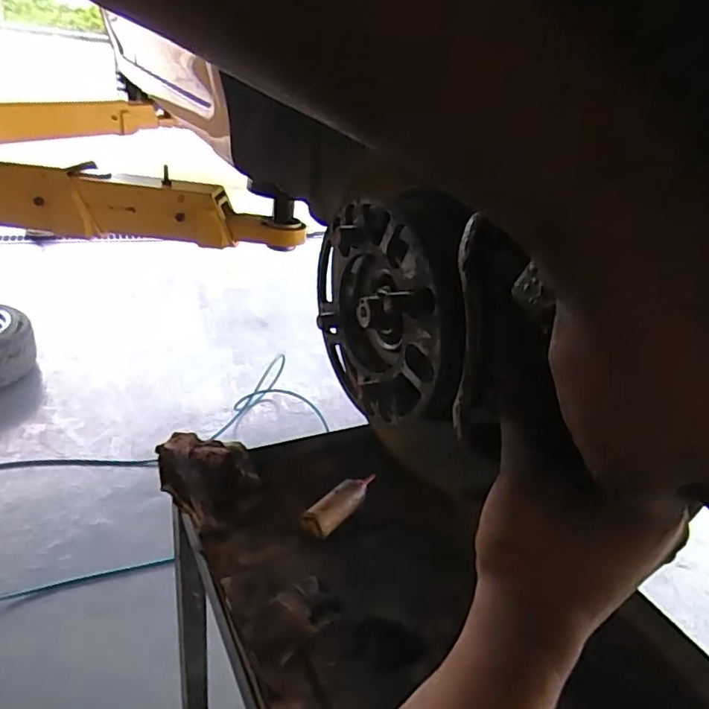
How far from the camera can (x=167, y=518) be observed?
5.562 feet

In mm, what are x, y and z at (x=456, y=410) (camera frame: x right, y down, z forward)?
(55, 31, 305)

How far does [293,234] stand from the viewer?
85.6 cm

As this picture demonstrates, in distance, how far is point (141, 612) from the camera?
1426 mm

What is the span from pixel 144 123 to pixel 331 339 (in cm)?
151.8

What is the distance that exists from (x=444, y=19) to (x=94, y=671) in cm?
154.2

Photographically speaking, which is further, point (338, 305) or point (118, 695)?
point (118, 695)

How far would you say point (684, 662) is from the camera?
0.60m

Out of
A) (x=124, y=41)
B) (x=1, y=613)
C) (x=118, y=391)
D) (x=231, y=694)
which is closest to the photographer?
(x=231, y=694)

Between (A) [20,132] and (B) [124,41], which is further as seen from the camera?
(B) [124,41]

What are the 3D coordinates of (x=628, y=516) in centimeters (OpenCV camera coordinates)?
(11.3, 6.7, 23.2)

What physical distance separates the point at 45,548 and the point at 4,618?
0.23m

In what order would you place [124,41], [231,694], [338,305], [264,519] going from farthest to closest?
[124,41] → [231,694] → [264,519] → [338,305]

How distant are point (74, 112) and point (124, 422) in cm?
109.2

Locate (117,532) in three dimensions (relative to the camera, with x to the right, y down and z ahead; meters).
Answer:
(-0.700, 0.524, 1.654)

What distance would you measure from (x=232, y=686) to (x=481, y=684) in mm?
1088

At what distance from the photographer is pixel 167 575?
1.52 metres

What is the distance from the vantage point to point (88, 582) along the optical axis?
1492mm

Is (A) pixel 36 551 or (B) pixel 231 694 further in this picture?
(A) pixel 36 551

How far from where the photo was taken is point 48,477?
5.997 feet

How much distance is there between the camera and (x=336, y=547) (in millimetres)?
731

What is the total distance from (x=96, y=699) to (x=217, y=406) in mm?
1150

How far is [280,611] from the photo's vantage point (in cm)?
63.0
